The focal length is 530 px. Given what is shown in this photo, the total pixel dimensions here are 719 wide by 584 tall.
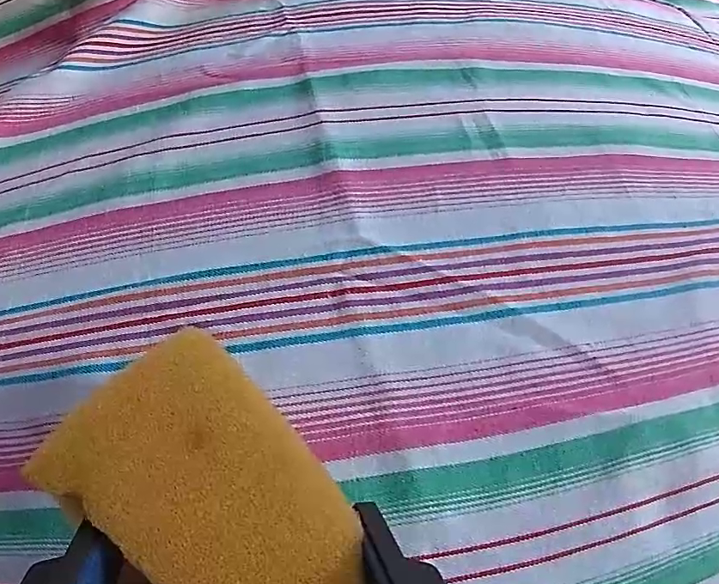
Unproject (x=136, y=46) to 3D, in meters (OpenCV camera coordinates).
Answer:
(-0.114, -0.142, 0.255)

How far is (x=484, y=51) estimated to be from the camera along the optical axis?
0.257 m

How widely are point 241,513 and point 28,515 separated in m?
0.090

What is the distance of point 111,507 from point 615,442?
0.147m

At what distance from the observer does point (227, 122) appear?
0.221 meters

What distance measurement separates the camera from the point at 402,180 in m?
0.206

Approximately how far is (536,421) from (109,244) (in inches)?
6.43

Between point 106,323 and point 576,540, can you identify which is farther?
point 106,323

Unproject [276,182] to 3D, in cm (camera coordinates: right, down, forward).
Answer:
(-3.1, -4.3, 20.2)

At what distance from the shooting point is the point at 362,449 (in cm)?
14.8

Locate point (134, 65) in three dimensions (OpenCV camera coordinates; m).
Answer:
(-0.112, -0.127, 0.248)

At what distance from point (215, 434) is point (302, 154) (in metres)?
0.140

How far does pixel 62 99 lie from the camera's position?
232 mm

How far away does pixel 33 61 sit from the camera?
0.257m

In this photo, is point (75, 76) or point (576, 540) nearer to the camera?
point (576, 540)

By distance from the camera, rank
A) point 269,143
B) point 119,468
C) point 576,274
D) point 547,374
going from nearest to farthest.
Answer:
point 119,468, point 547,374, point 576,274, point 269,143

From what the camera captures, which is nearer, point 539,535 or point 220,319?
point 539,535

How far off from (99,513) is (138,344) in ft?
0.274

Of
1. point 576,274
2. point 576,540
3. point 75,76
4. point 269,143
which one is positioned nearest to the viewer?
point 576,540

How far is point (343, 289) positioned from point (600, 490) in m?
0.107

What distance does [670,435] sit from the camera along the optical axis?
15.4cm

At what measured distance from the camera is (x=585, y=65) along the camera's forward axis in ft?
0.859

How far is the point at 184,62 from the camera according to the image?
9.77 inches
